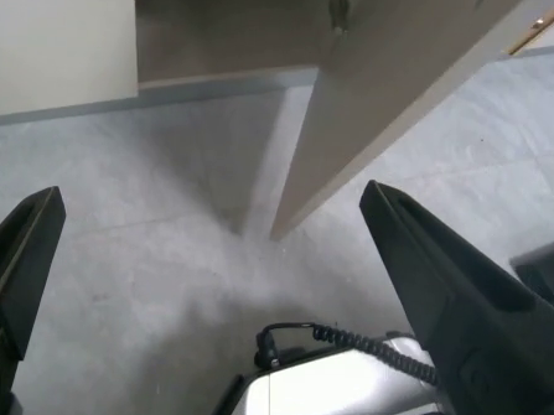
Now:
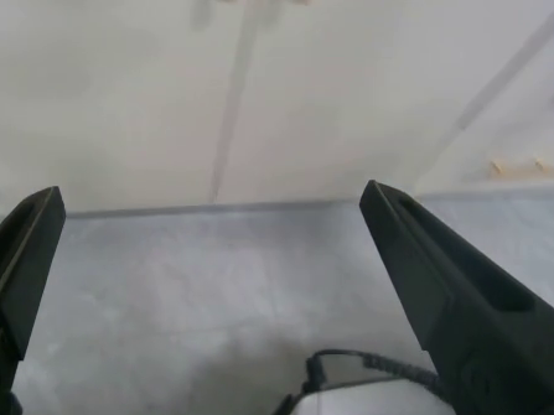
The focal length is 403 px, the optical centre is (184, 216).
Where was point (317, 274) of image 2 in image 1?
[257, 163]
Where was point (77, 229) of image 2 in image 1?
[4, 135]
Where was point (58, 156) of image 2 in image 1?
out of view
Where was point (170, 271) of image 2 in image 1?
[106, 172]
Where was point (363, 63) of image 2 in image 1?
out of view
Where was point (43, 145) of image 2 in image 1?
out of view
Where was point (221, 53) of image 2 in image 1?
out of view
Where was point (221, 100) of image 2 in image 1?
out of view
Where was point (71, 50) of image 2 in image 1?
out of view
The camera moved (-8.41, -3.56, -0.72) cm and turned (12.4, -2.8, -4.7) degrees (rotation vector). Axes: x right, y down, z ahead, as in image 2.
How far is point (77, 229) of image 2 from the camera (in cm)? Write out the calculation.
Same point in image 1: (4, 135)
Lens distortion: small
Corrected for the turn = (4, 135) rotated by (-12.4, 2.8, 4.7) degrees = (34, 211)
Parallax in x = 34 - 77 = -43 px
Pixels from centre = 34 - 184 = -150 px
Depth = (focal length × move right - pixels from centre × move ahead) / parallax = (403 × (-8.41) - (-150) × (-0.72)) / (-43) = (-3389.23 - 108) / (-43) = -3497.23 / (-43) = 81.3 cm
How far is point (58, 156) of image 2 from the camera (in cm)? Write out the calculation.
Same point in image 1: out of view, so can't triangulate
Estimated depth ≈ 58.5 cm
